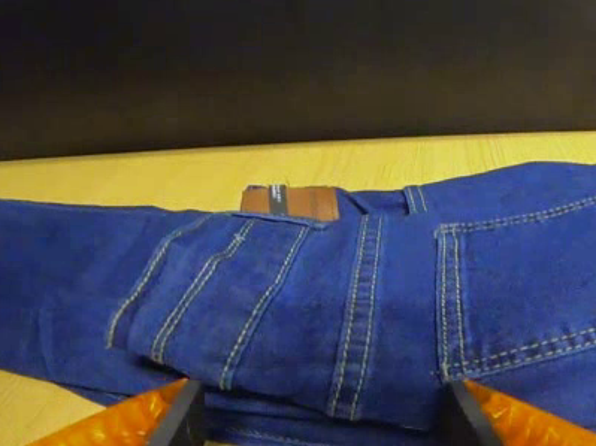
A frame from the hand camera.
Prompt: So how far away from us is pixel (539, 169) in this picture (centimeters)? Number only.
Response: 27.5

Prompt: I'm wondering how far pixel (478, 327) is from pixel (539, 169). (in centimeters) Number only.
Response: 15.1

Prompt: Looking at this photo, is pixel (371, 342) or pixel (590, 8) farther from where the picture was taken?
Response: pixel (590, 8)

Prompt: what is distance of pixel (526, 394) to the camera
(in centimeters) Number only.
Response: 15.4

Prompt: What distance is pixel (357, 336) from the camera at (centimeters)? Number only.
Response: 19.2

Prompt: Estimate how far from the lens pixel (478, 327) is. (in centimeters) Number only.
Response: 18.1

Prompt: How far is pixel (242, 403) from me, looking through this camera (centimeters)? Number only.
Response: 18.7

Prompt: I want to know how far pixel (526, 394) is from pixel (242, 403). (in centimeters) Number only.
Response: 11.3

